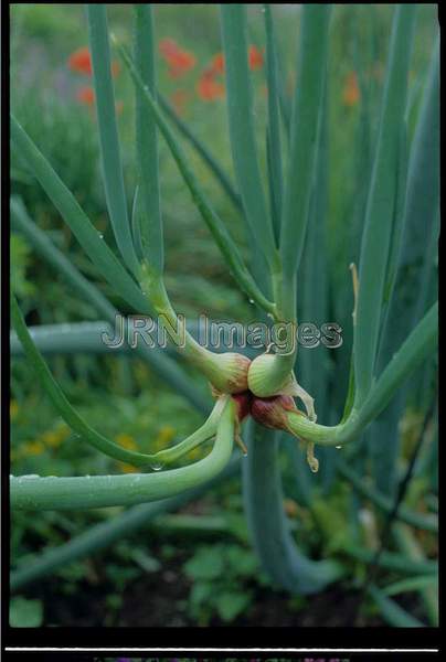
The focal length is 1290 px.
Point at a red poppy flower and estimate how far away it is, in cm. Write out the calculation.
Location: (176, 57)
Edges: (161, 40), (187, 72)
Span in the image = sqrt((187 - 161)^2 + (72 - 40)^2) = 41 px
Actual span: about 7.0 cm
Distance from the camera = focal length * actual span / span in the image = 1290 * 7.0 / 41 = 220.2 cm
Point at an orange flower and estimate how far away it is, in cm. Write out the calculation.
Location: (85, 63)
Edges: (68, 59), (119, 71)
Span in the image = sqrt((119 - 68)^2 + (71 - 59)^2) = 52 px
Actual span: about 7.4 cm
Distance from the camera = focal length * actual span / span in the image = 1290 * 7.4 / 52 = 183.6 cm
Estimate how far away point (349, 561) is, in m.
1.400
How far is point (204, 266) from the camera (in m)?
2.113
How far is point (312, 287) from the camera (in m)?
1.228
